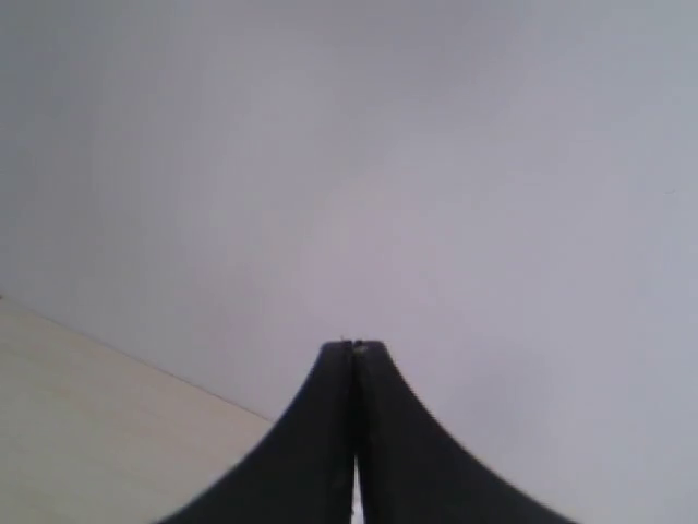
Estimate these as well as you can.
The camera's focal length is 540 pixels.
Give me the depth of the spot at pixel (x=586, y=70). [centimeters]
58.8 centimetres
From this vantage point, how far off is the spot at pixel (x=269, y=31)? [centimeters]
57.5 centimetres
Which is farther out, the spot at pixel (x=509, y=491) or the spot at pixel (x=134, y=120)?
The spot at pixel (x=134, y=120)
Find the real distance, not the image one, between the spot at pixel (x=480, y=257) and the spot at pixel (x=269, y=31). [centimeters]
35.8 centimetres
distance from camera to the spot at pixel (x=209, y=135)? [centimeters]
60.3 centimetres
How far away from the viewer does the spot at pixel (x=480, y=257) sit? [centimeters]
66.4 centimetres
